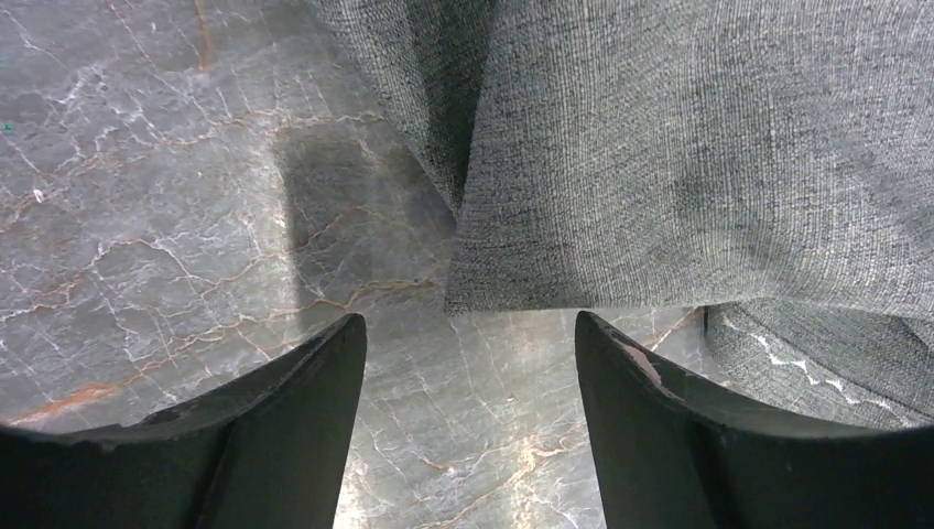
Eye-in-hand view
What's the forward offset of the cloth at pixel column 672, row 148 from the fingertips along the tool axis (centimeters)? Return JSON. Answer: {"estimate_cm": 2.2}
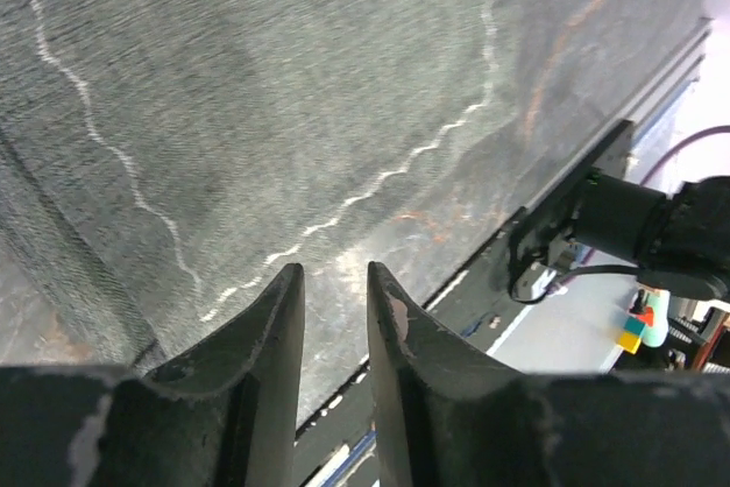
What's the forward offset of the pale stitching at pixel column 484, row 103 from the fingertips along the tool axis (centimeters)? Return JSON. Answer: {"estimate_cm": 14.7}
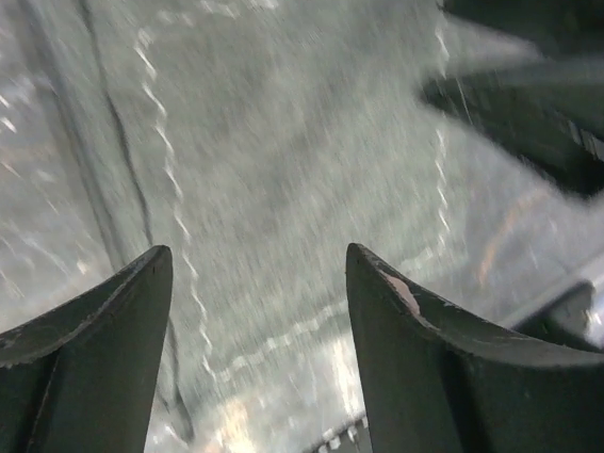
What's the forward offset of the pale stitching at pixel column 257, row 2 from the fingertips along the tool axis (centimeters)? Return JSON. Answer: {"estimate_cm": 14.5}
